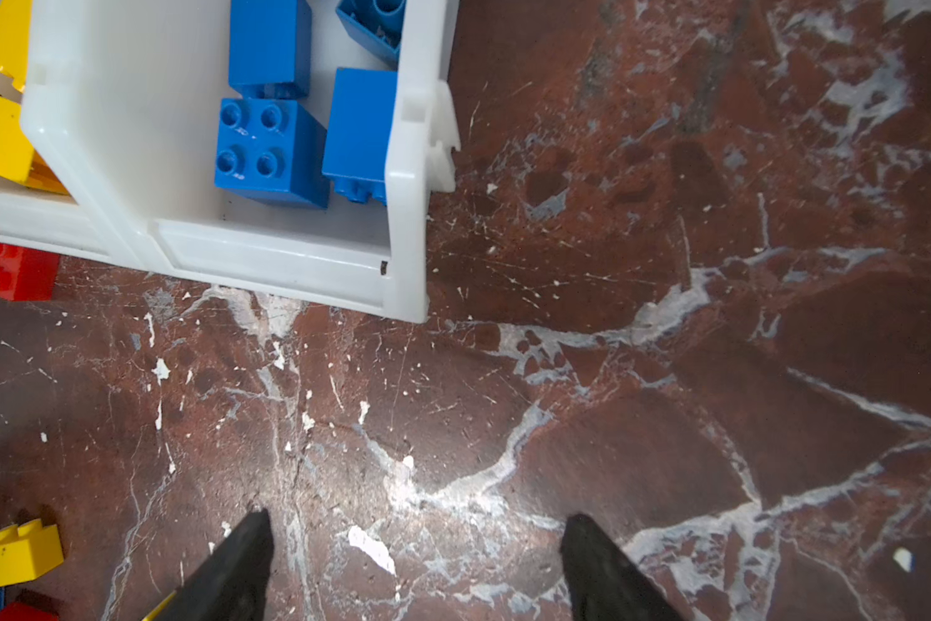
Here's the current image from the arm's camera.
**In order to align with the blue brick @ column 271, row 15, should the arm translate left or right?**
left

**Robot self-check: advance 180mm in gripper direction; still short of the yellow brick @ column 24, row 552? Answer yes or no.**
No

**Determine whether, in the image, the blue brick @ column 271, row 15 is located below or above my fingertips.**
Above

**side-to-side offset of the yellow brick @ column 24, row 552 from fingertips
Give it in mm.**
left 195

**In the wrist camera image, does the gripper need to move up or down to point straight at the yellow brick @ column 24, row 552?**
down

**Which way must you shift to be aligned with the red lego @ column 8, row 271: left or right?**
left

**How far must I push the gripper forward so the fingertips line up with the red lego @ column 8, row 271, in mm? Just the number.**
134

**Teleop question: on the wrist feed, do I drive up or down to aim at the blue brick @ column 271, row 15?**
up

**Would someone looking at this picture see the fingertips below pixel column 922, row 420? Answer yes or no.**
Yes

